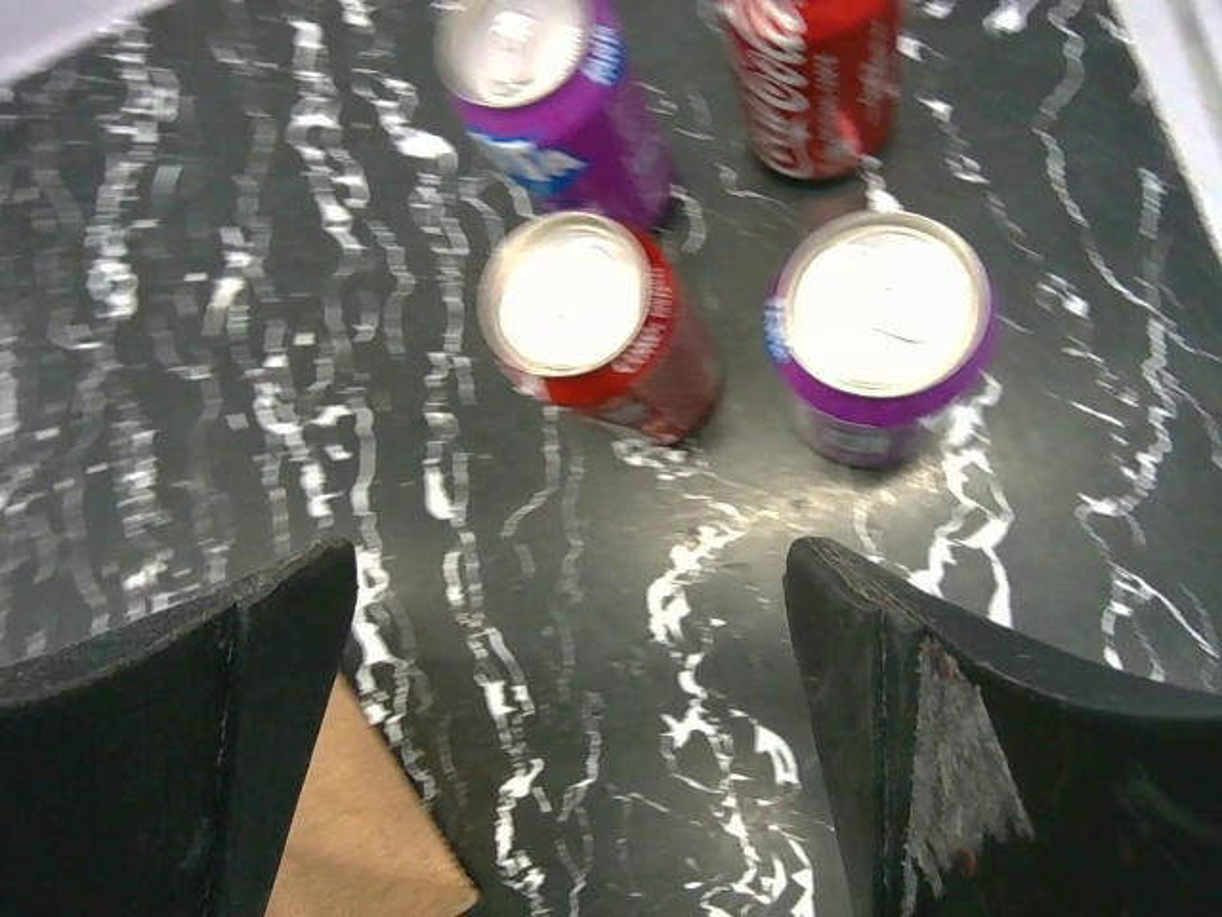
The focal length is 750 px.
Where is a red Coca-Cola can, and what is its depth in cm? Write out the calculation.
Pixel: (587, 323)
Edge pixels: (573, 409), (638, 232)
Apparent size = sqrt((638 - 573)**2 + (409 - 232)**2) = 189 px
True size ~ 5.9 cm
Distance = focal length * true size / apparent size = 750 * 5.9 / 189 = 23.4 cm
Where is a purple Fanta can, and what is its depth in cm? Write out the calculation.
Pixel: (548, 100)
Edge pixels: (479, 145), (635, 84)
Apparent size = sqrt((635 - 479)**2 + (145 - 84)**2) = 168 px
True size ~ 6.1 cm
Distance = focal length * true size / apparent size = 750 * 6.1 / 168 = 27.2 cm
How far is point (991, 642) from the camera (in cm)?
9.0
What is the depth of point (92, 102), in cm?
48.0
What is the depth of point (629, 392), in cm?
24.7
